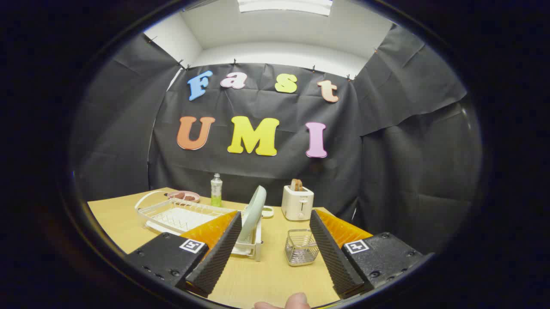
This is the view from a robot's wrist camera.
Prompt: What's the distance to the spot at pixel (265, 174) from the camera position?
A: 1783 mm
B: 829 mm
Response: B

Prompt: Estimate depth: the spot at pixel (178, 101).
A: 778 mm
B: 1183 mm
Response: A

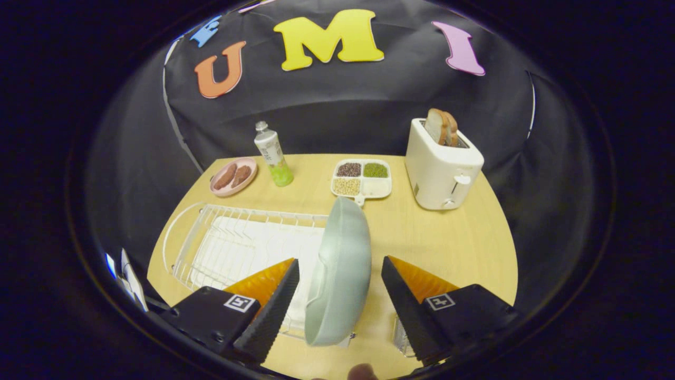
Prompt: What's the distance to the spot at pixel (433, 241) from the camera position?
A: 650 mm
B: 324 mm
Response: B

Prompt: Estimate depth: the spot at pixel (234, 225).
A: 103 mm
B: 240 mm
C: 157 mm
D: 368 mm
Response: D

